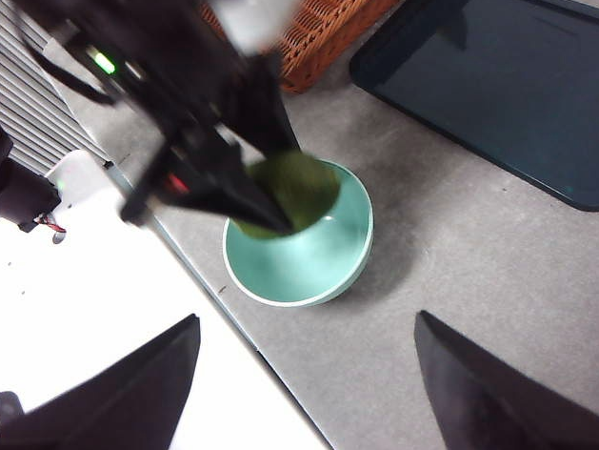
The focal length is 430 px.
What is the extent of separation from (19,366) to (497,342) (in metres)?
0.439

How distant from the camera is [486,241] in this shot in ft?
1.051

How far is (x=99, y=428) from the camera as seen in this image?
7.5cm

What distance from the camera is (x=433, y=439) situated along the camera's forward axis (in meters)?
0.283

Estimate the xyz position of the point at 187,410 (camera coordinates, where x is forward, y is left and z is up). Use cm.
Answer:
(35.1, 9.1, -15.0)

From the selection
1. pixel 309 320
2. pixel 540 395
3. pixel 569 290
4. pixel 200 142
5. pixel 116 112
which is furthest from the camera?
pixel 116 112

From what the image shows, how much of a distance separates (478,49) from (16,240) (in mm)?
537

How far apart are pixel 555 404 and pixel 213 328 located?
32.6 centimetres

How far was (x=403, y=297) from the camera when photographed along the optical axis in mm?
327

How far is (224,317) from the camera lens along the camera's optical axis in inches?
14.80

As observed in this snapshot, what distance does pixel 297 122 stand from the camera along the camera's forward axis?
0.434 metres

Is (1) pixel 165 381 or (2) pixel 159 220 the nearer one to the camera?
(1) pixel 165 381

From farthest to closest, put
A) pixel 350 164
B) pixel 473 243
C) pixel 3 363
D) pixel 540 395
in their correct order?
1. pixel 3 363
2. pixel 350 164
3. pixel 473 243
4. pixel 540 395

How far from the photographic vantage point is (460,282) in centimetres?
31.5

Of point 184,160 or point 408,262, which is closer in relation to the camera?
point 184,160

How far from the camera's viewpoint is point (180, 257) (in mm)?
427

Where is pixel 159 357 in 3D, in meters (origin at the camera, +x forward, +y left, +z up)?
(0.096, 0.031, -0.029)

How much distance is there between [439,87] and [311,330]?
0.796 feet

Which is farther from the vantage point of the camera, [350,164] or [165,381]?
[350,164]

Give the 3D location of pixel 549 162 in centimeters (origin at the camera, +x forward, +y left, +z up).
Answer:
(32.3, -18.9, 4.7)

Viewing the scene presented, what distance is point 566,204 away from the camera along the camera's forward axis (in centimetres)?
31.1

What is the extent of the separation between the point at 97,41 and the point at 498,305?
286 millimetres

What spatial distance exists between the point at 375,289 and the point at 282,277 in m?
0.076
